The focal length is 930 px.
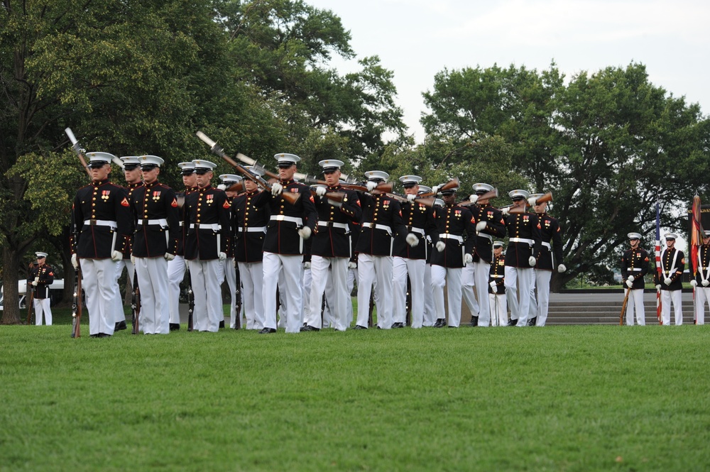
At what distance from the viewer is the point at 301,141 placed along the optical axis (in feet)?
153

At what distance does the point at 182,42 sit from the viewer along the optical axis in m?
29.4

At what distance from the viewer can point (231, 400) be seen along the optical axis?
7.25 m

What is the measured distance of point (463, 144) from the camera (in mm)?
51844

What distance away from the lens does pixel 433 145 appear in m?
47.8

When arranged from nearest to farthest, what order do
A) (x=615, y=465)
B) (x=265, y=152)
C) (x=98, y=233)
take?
(x=615, y=465)
(x=98, y=233)
(x=265, y=152)

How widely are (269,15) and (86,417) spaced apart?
50.4m

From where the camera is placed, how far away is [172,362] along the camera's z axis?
364 inches

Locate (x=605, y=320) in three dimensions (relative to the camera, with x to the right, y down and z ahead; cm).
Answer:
(765, 258, 2834)

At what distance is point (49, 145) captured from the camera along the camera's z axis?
96.3ft

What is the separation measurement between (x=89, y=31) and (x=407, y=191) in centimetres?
1514

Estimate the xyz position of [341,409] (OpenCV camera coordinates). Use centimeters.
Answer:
(-10, 131, 698)

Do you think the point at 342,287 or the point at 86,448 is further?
the point at 342,287

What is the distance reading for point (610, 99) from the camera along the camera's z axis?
159 ft

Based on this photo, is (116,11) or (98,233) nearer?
(98,233)

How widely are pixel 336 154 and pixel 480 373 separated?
3822 centimetres

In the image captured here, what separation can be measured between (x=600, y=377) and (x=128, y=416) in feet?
13.8

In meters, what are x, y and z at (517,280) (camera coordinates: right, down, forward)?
(3.15, 0.87, 17.98)

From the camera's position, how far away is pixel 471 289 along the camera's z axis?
17281mm

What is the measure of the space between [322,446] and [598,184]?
4711 cm

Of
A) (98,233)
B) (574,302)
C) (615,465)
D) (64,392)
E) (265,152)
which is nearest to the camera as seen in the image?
(615,465)

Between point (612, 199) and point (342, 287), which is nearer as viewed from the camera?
point (342, 287)

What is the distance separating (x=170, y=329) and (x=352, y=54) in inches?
1758
